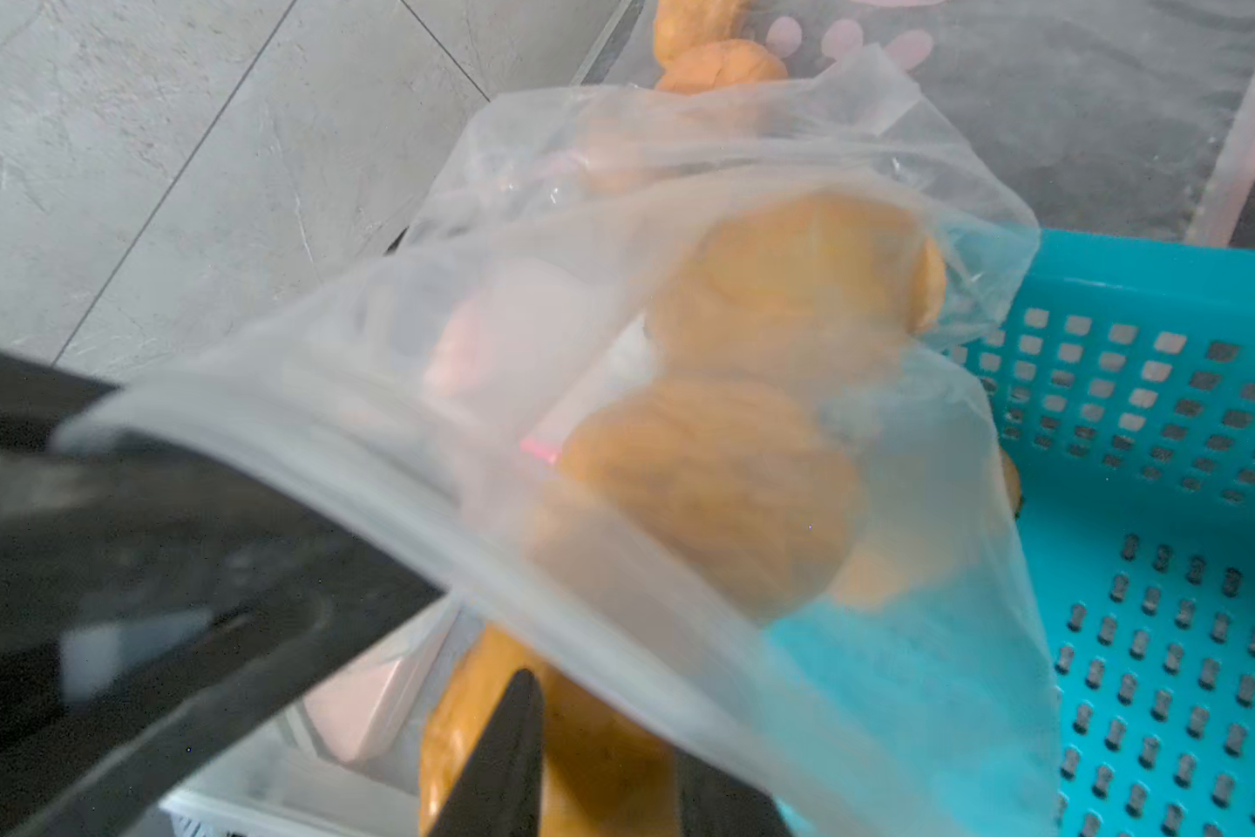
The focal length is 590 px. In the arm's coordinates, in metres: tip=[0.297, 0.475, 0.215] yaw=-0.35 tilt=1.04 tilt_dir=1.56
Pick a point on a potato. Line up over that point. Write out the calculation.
Potato: at (606, 804)
Where the gripper would land: (619, 697)
Gap right in the picture ≈ 0.004 m
Gap up in the picture ≈ -0.013 m
Picture right, in the arm's axes = (cos(yaw), sin(yaw)) = (cos(-0.35), sin(-0.35)) = (0.939, -0.343)
Picture up, in the arm's axes = (-sin(yaw), cos(yaw)) = (0.343, 0.939)
Move = gap right × picture right + gap up × picture up = 0.004 × (0.939, -0.343) + (-0.013) × (0.343, 0.939) = (-0.001, -0.014) m
Goal = tip + move = (0.297, 0.475) + (-0.001, -0.014) = (0.296, 0.461) m
Length of the move = √((-0.001)² + (-0.014)²) = 0.014 m
Already lined up (within 0.02 m)? 0.014 < 0.02, so yes
